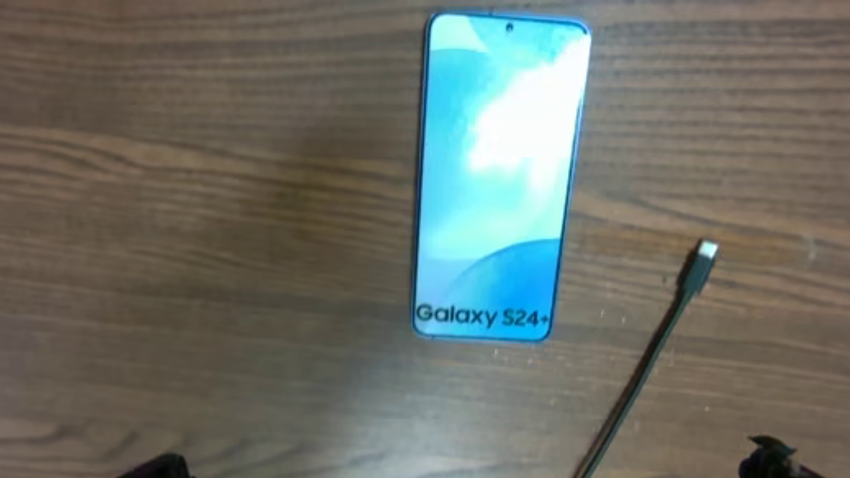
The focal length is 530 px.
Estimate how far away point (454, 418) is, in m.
0.31
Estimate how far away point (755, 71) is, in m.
0.26
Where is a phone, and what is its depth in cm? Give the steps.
Location: (505, 63)
Opposite edges: (417, 172), (570, 181)
Apparent span = √((570 - 417)² + (181 - 172)²) = 153 px
Real span ≈ 7.5 cm
Distance = focal length × real span / apparent span = 530 × 7.5 / 153 = 26.0 cm
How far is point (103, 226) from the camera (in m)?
0.27
